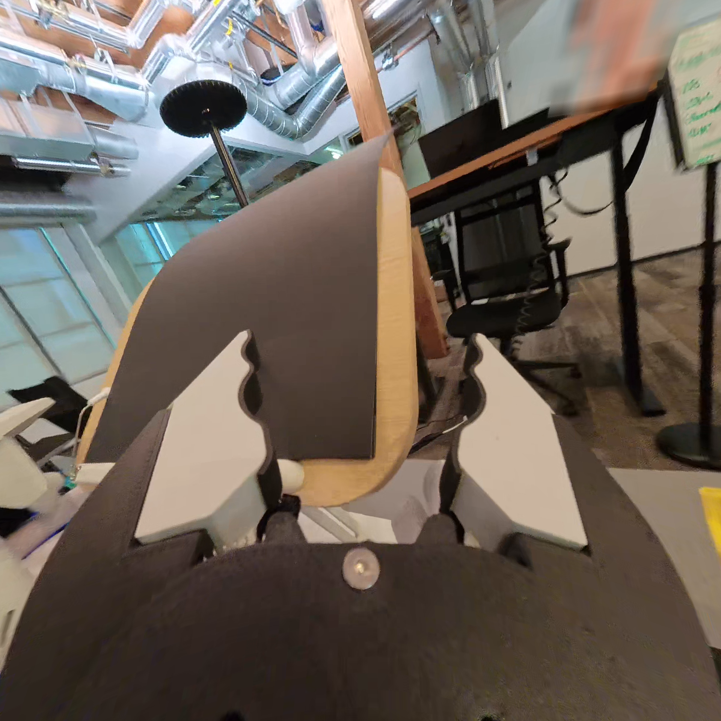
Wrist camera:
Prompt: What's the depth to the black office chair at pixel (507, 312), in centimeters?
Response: Approximately 145 cm.

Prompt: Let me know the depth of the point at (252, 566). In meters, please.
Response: Approximately 0.05 m.

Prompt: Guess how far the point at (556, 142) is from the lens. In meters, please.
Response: Approximately 1.05 m.

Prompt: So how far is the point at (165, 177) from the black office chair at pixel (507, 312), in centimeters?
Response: Approximately 371 cm.

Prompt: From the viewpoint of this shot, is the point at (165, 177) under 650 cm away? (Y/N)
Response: Y.

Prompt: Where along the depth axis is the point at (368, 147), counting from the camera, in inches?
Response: Approximately 10 in.

